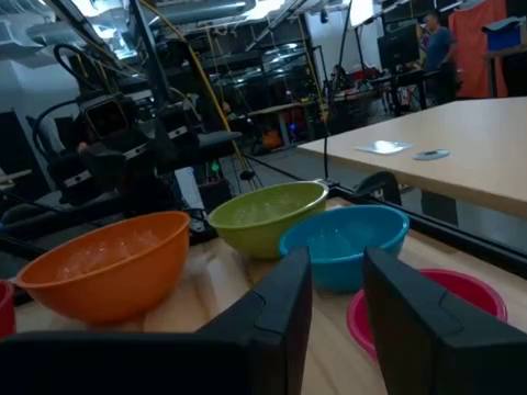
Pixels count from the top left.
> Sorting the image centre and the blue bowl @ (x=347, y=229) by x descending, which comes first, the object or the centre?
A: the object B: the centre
A
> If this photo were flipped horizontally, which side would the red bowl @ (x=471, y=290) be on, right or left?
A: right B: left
B
